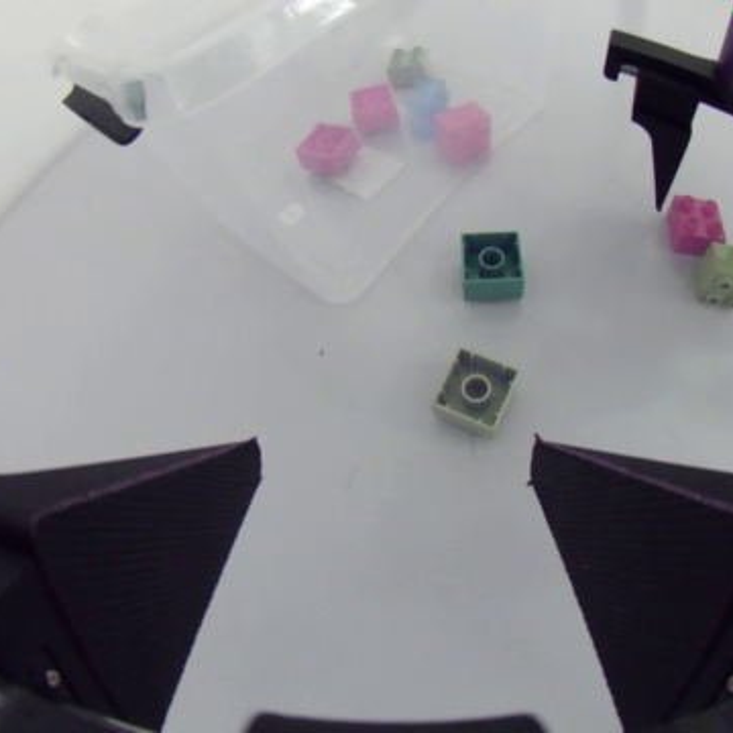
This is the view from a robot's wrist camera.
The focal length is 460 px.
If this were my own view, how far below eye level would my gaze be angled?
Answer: 64°
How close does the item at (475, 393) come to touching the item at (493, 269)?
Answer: 3.6cm
